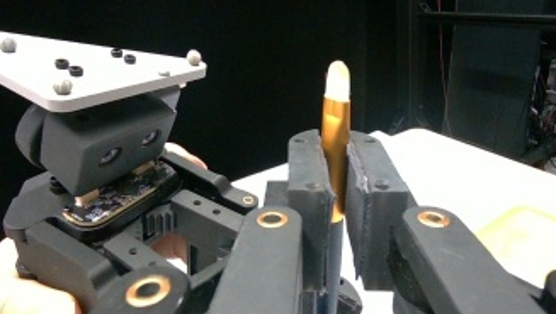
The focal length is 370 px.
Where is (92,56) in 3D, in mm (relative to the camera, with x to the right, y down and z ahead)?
(-73, -40, 149)

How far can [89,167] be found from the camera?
5.68 inches

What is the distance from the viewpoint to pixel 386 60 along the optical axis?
1577mm

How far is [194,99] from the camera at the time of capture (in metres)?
1.209

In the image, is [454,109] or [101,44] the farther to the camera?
[454,109]

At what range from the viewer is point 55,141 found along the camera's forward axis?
0.454ft

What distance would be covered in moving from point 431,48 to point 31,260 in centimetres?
162.9

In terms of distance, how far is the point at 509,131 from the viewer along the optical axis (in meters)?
1.516

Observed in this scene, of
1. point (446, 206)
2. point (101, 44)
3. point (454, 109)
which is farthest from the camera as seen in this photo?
point (454, 109)

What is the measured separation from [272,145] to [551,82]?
1.353 m

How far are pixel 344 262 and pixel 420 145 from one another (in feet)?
1.116

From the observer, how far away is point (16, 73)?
128mm

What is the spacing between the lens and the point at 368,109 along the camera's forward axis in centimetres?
163.4

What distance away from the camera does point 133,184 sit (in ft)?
0.550

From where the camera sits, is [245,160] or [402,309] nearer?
[402,309]

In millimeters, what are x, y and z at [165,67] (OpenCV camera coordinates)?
(-46, -37, 154)

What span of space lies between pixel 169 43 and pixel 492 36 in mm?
1217

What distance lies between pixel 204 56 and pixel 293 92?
1.224ft

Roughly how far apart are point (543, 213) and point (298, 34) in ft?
3.908

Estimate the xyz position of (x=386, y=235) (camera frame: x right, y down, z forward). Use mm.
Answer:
(23, 17, 79)

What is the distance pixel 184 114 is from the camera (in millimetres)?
1208

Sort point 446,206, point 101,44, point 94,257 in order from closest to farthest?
1. point 94,257
2. point 446,206
3. point 101,44

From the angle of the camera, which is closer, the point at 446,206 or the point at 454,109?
the point at 446,206
